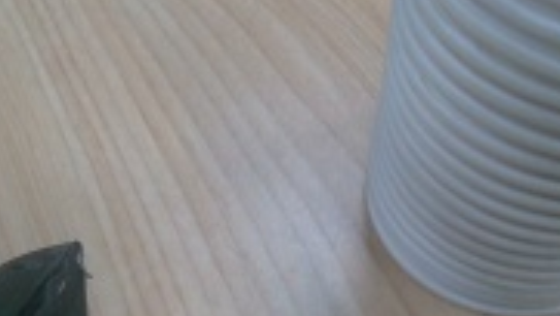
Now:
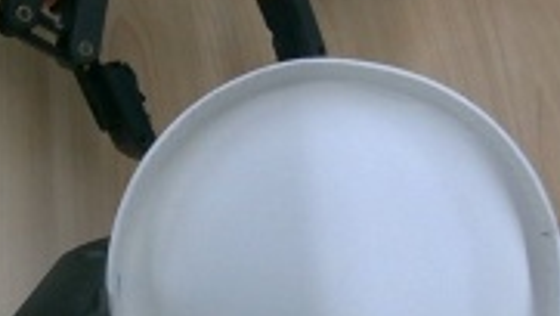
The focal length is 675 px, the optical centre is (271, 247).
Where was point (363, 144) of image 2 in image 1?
moved
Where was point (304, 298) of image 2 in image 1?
moved
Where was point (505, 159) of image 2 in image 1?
moved
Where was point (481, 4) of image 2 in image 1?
out of view
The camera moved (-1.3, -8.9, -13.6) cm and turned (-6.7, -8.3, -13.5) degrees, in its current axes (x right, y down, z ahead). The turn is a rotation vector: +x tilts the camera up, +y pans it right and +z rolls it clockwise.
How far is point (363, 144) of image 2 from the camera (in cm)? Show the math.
Match in image 1: it moved, so can't triangulate
Depth ≈ 8.6 cm
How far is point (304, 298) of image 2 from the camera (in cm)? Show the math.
Match in image 1: it moved, so can't triangulate
Depth ≈ 8.3 cm
